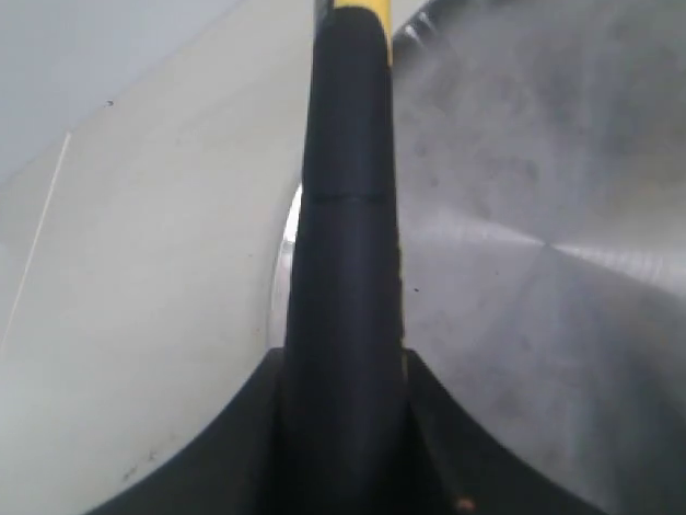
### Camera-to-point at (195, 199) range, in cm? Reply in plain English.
It's about 38cm away.

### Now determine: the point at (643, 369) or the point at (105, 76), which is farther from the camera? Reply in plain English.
The point at (105, 76) is farther.

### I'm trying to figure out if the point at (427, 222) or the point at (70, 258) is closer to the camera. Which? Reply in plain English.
The point at (427, 222).

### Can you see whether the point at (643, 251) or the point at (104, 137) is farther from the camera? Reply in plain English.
It would be the point at (104, 137).

